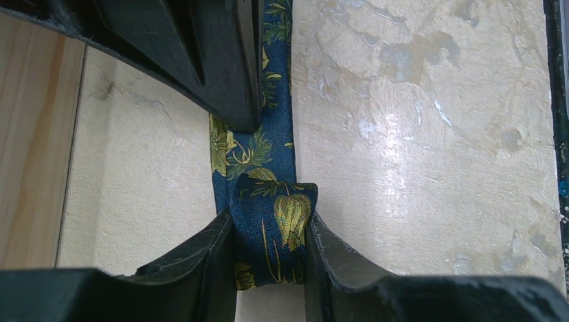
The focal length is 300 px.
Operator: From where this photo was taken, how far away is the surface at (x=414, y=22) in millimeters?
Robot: Somewhere near 176mm.
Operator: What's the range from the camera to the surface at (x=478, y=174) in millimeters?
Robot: About 161mm.
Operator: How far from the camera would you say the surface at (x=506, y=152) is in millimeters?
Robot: The camera is 162mm from the surface at (x=506, y=152).
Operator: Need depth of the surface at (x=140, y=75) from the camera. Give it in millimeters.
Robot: 175mm, roughly.
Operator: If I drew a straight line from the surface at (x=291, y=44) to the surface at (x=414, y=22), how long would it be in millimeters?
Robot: I get 75mm.
